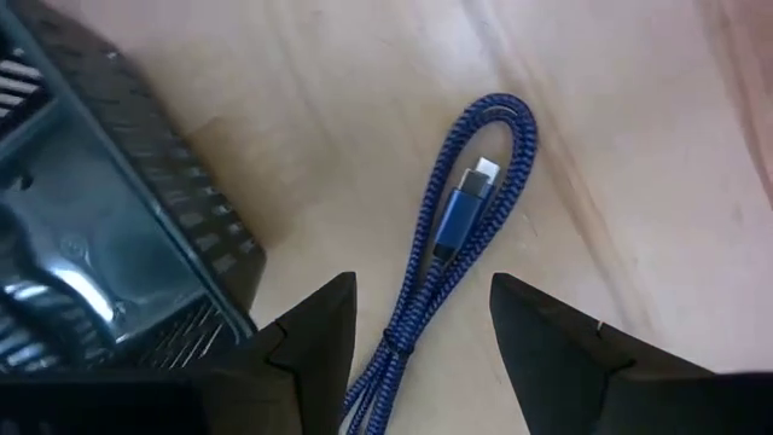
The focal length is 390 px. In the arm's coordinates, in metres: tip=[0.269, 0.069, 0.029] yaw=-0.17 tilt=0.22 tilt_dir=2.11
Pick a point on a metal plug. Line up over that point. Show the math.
Metal plug: at (458, 218)
Where the gripper would land: (430, 266)
Error right in the picture ~ 0.009 m
Error up in the picture ~ 0.017 m
Picture right, in the arm's axes = (cos(yaw), sin(yaw)) = (cos(-0.17), sin(-0.17)) = (0.986, -0.169)
Picture up, in the arm's axes = (-sin(yaw), cos(yaw)) = (0.169, 0.986)
Move = error right * picture right + error up * picture up = 0.009 * (0.986, -0.169) + 0.017 * (0.169, 0.986) = (0.012, 0.015) m
Goal = tip + move = (0.269, 0.069) + (0.012, 0.015) = (0.281, 0.084) m
Distance to move = sqrt(0.012**2 + 0.015**2) = 0.019 m
Lined up already (within 0.02 m)? 0.019 < 0.02, so yes
